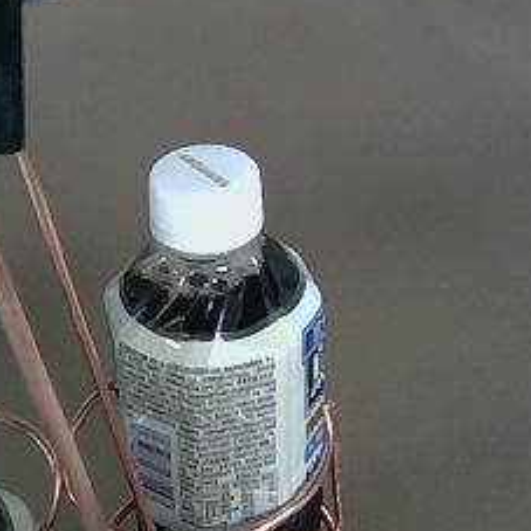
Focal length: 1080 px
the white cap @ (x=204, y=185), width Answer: 1.1 in
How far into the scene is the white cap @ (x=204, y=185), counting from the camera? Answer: 11.0 in
